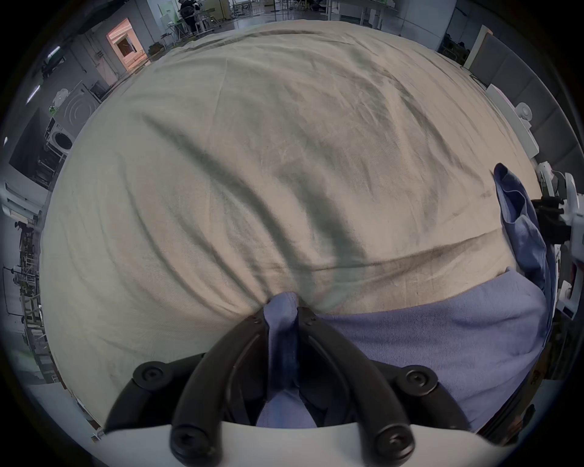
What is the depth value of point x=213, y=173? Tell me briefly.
11 centimetres, roughly.
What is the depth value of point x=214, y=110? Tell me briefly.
12 centimetres, roughly.
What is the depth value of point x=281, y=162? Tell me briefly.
11 centimetres, roughly.
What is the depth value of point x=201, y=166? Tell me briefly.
11 centimetres, roughly.
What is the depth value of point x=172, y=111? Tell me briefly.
12 centimetres, roughly.
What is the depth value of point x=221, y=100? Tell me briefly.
12 centimetres, roughly.
